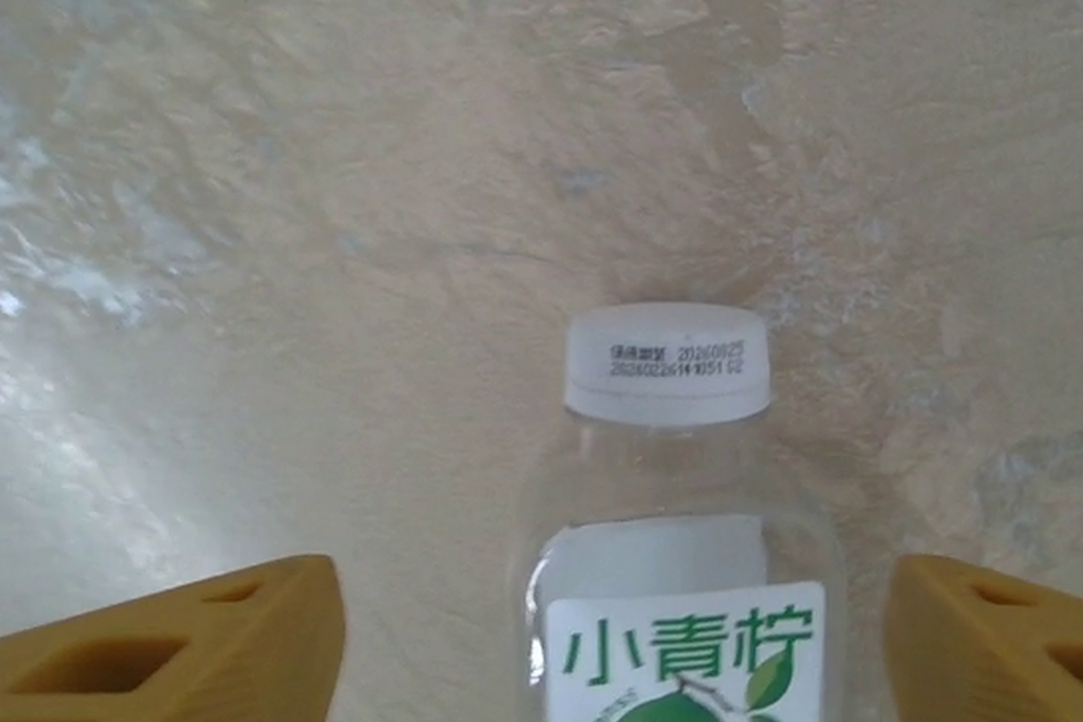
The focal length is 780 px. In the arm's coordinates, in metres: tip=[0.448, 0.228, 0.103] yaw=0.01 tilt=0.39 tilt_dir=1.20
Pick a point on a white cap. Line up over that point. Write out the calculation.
White cap: at (649, 363)
Spot straight below the gripper: (559, 417)
Error right in the image ≈ 0.013 m
Error up in the image ≈ 0.020 m
Image right, in the arm's axes = (cos(yaw), sin(yaw)) = (cos(0.01), sin(0.01)) = (1.000, 0.010)
Image up, in the arm's axes = (-sin(yaw), cos(yaw)) = (-0.010, 1.000)
Move = error right * image right + error up * image up = 0.013 * (1.000, 0.010) + 0.020 * (-0.010, 1.000) = (0.013, 0.020) m
Target = tip + move = (0.448, 0.228) + (0.013, 0.020) = (0.461, 0.248) m
Distance to move = sqrt(0.013^2 + 0.020^2) = 0.024 m
Lined up before the move (within 0.02 m)? 0.024 >= 0.02, so no
